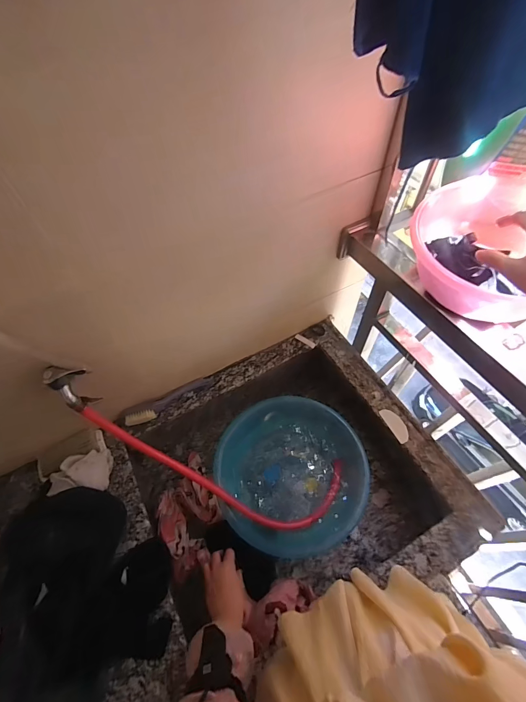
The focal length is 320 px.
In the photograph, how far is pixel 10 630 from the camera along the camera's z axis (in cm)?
47.0

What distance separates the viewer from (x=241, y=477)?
0.810m

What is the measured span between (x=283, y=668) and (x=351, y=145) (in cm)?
81.2

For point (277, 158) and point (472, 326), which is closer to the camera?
point (472, 326)

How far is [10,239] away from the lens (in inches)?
20.78

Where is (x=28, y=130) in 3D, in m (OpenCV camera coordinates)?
(-0.360, -0.338, 0.498)

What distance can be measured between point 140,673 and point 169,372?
1.770 ft

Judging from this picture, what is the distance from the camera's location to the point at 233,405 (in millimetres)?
982

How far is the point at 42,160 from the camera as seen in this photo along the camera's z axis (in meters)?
0.529

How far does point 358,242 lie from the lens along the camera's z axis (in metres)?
0.661

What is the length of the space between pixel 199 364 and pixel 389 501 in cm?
56.6

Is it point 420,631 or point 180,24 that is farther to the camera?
point 180,24

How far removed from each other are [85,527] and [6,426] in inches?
16.48

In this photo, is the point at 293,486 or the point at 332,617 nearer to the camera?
the point at 332,617

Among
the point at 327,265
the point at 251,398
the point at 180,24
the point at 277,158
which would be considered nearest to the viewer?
the point at 180,24

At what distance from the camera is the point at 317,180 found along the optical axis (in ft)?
2.116

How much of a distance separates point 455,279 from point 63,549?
756mm

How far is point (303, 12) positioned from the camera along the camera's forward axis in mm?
478

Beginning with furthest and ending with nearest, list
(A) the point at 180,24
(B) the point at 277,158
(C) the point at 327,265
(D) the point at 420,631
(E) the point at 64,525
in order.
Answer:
(C) the point at 327,265
(B) the point at 277,158
(E) the point at 64,525
(A) the point at 180,24
(D) the point at 420,631

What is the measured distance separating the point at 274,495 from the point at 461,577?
696 mm

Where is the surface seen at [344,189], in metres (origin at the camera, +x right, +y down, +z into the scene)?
(0.160, -0.318, 0.641)

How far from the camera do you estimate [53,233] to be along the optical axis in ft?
1.887

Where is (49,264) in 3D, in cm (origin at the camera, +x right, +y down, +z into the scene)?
(-38.9, -15.8, 59.2)
